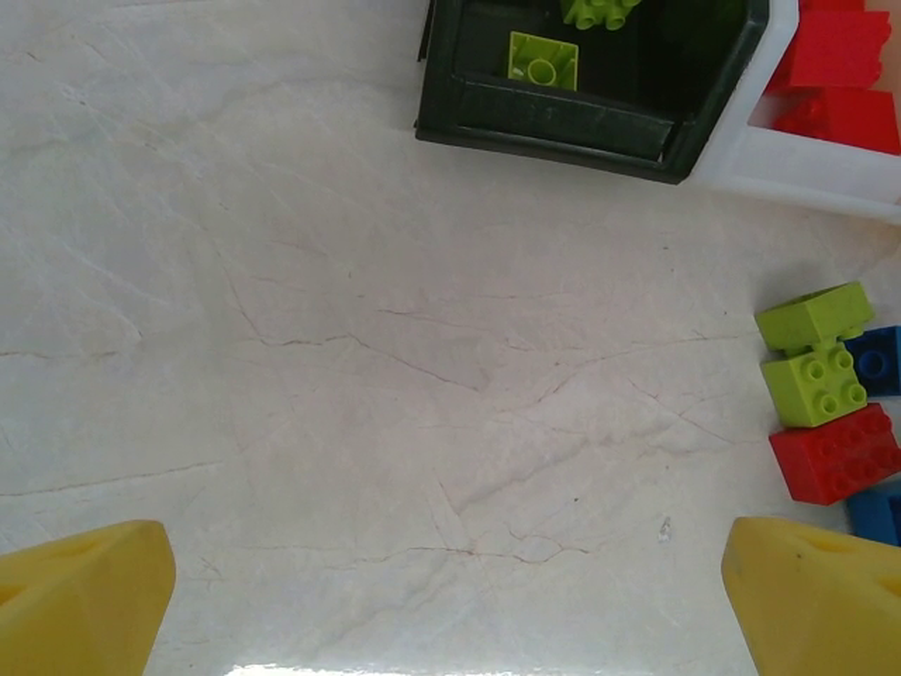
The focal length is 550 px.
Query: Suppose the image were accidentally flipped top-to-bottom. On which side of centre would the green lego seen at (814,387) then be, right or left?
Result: right
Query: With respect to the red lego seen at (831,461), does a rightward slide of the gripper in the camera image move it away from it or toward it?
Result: toward it
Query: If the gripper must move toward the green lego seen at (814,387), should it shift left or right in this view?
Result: right
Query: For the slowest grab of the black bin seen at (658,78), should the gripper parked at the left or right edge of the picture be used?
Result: left
